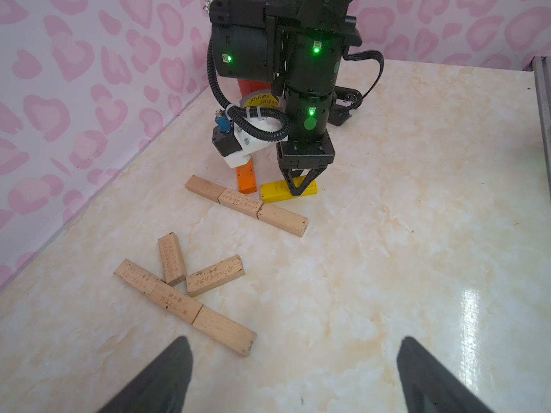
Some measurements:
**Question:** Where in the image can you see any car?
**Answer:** I can't spot any car.

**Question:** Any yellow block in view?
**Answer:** yes

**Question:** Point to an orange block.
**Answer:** <247, 179>

